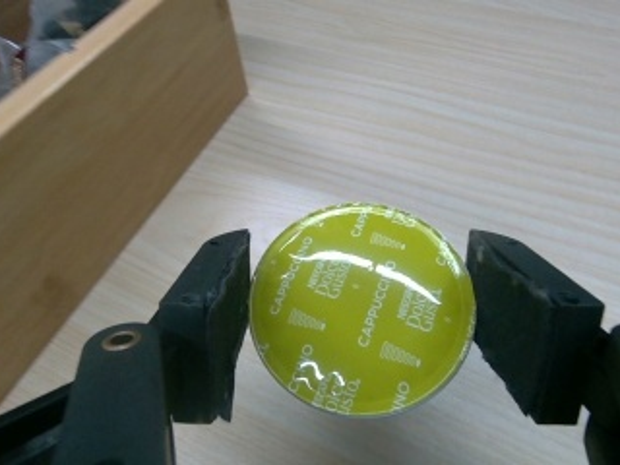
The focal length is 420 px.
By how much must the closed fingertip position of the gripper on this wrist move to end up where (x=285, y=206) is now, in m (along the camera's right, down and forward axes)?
(-0.023, -0.019, 0.084)

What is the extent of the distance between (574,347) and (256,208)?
15.0 centimetres

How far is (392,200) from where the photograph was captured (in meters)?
0.194

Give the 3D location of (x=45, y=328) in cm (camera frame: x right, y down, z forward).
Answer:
(-10.1, 3.7, 16.2)

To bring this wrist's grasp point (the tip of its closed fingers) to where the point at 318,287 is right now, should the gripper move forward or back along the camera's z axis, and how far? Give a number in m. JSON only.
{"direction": "back", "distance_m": 0.024}

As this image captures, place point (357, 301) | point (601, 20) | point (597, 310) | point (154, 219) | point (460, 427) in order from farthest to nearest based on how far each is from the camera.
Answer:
point (601, 20)
point (154, 219)
point (460, 427)
point (357, 301)
point (597, 310)

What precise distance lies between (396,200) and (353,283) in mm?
114

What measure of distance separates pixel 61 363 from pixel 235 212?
9.1 cm

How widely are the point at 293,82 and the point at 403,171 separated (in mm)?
92

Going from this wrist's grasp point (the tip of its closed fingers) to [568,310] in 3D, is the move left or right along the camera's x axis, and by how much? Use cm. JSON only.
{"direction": "right", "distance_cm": 2.9}

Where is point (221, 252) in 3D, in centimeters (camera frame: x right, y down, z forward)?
(-1.8, 0.4, 8.9)

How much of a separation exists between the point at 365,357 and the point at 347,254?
0.070ft

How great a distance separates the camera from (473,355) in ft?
0.496

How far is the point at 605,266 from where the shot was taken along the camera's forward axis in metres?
0.167

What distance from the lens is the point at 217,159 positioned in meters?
0.216

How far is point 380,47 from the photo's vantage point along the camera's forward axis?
26.2 centimetres

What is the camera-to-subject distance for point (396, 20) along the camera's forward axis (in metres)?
0.279

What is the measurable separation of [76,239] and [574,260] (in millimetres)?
198

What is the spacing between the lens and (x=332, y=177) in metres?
0.205

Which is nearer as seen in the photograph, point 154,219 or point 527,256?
point 527,256

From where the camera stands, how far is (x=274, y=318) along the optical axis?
0.088 m

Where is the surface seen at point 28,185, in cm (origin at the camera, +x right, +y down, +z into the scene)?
(-9.1, -1.5, 13.8)

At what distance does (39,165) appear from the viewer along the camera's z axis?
139 millimetres

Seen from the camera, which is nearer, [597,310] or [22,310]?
[597,310]

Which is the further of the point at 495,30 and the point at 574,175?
the point at 495,30

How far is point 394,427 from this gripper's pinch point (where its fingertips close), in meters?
0.067

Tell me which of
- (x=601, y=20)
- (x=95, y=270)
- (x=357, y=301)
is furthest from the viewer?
(x=601, y=20)
